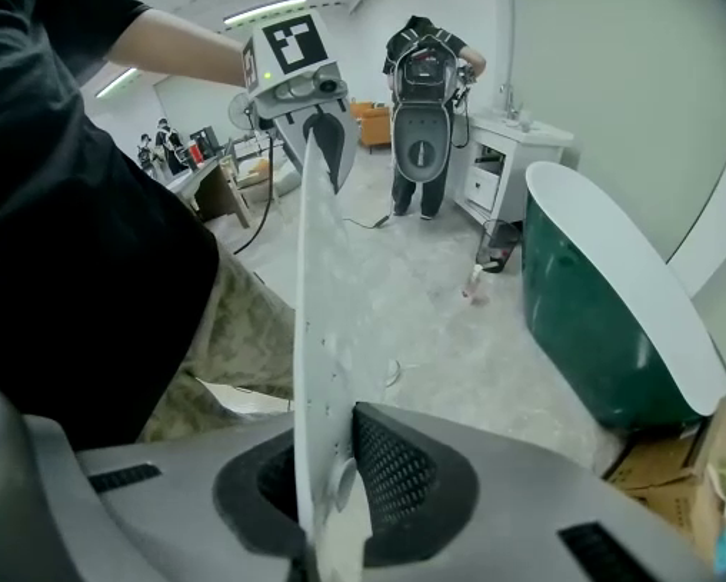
Q: Which of the surface at (249, 168) and the surface at (269, 268) is at the greater distance from the camera? Use a full sentence.
A: Of the surface at (249, 168) and the surface at (269, 268), the one sitting further away is the surface at (249, 168).
Q: When you look at this picture and think about how far things are from the camera, which would you say is nearer, the surface at (469, 200) or the surface at (498, 296)? Use a full sentence.
A: In the comparison between the surface at (469, 200) and the surface at (498, 296), the closer to the camera is the surface at (498, 296).
Q: Determine whether the surface at (423, 309) is positioned farther from the camera than the surface at (492, 389). (yes/no)
A: Yes.
Q: how far away is the surface at (483, 276) from the camera in this shot
Use a full sentence.
A: In camera coordinates, the surface at (483, 276) has a depth of 1.34 m.
Q: Report the point-to-point distance between the surface at (249, 168) and the surface at (498, 296). Use a full sentence.
A: As the crow flies, the surface at (249, 168) to the surface at (498, 296) is 2.89 m.
